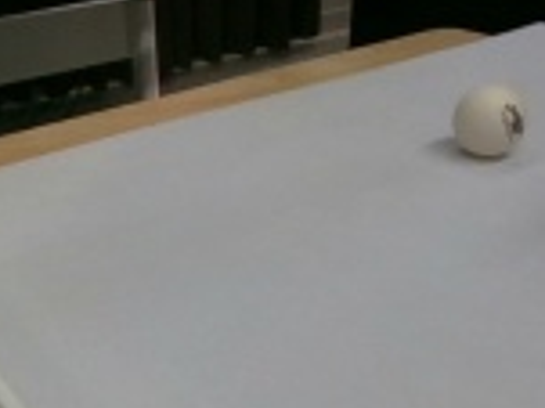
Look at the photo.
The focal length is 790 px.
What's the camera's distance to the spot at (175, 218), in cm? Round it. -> 40 centimeters
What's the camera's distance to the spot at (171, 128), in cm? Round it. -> 51 centimeters
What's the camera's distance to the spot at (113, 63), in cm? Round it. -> 228 centimeters
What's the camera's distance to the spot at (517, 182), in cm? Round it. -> 44 centimeters
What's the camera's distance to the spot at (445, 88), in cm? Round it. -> 59 centimeters
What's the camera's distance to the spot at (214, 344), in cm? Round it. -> 30 centimeters
